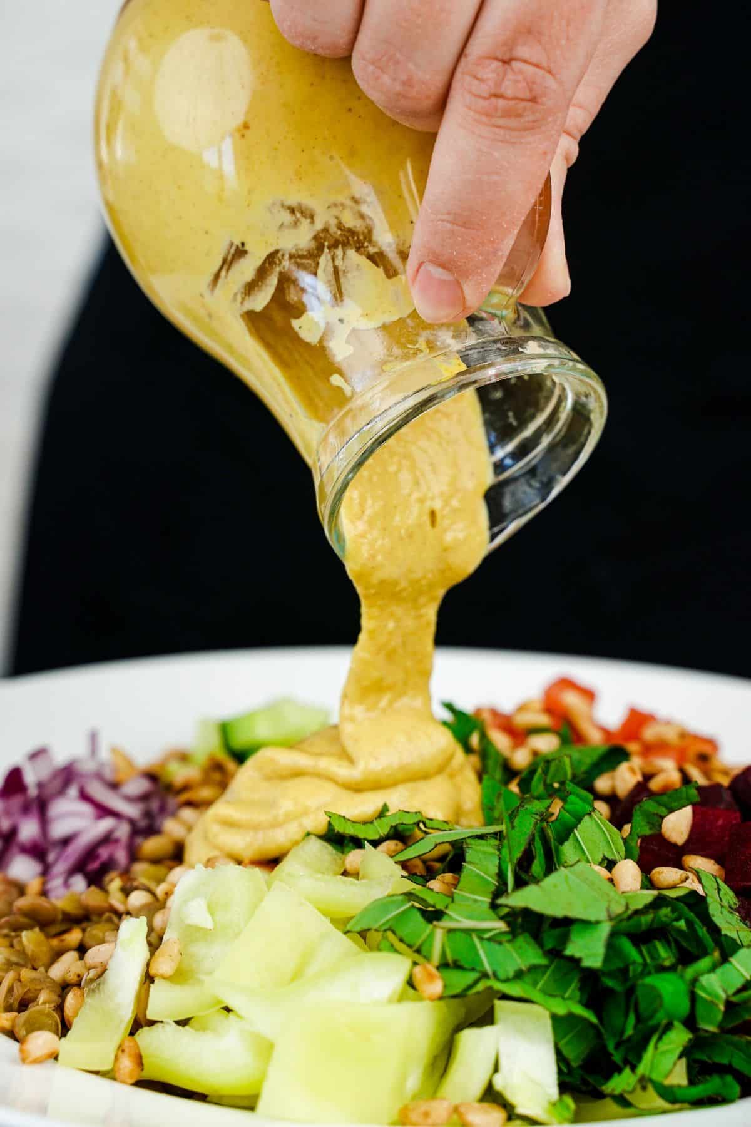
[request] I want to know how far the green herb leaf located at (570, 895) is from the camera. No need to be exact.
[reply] ~30 cm.
